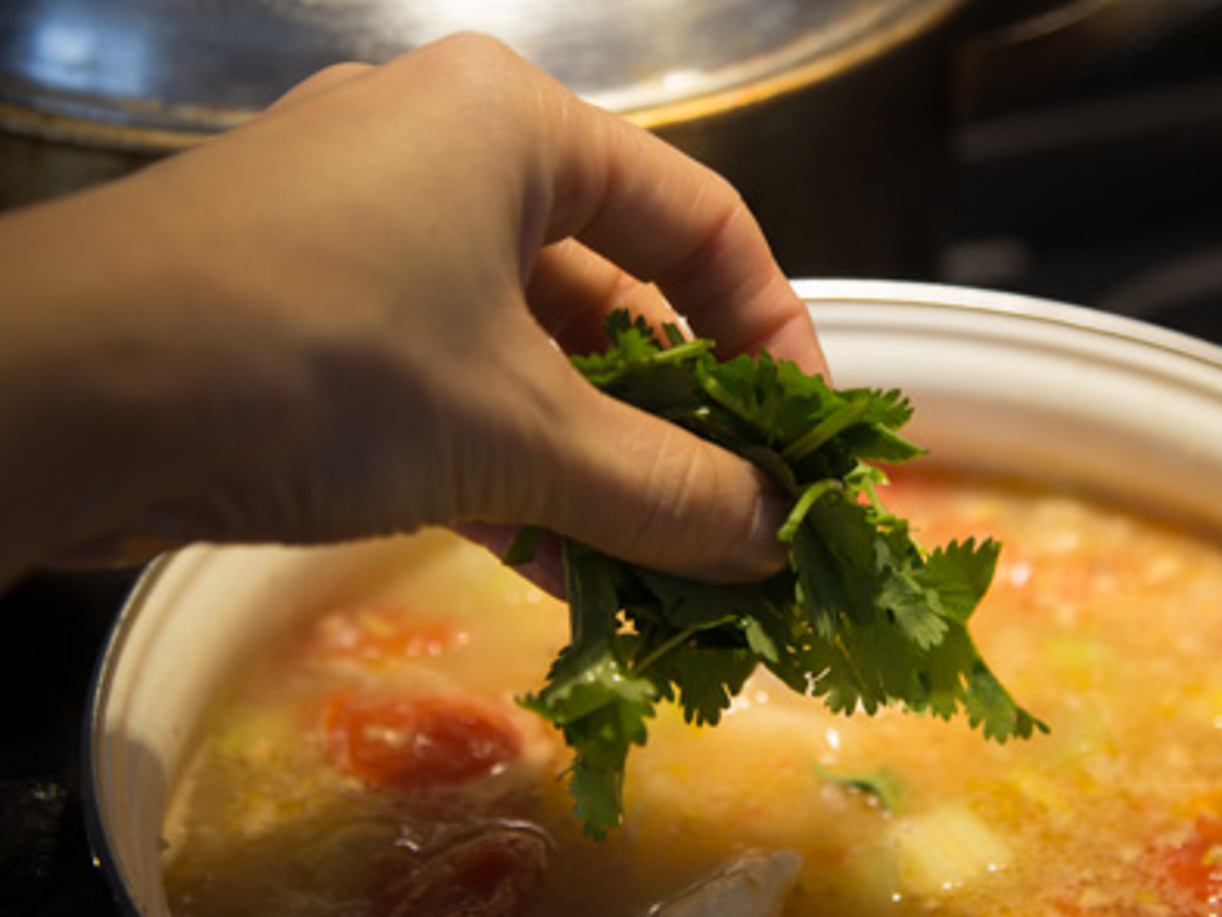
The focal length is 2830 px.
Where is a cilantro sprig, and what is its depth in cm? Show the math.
Pixel: (791, 617)
Edge pixels: (523, 704), (990, 542)
Size in the image = sqrt((990 - 523)^2 + (704 - 542)^2) = 494 px
True size ≈ 8.0 cm
Distance from the camera = focal length * true size / size in the image = 2830 * 8.0 / 494 = 45.8 cm
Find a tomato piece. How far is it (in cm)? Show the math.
Pixel: (418, 738)
Edge pixels: (321, 735), (520, 741)
Size in the image = sqrt((520 - 321)^2 + (741 - 735)^2) = 199 px
True size ≈ 3.8 cm
Distance from the camera = focal length * true size / size in the image = 2830 * 3.8 / 199 = 54.0 cm
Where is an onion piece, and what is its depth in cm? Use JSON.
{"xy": [726, 906], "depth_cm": 49.7}
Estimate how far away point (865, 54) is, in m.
0.587
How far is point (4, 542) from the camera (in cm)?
35.6
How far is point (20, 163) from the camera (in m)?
0.557
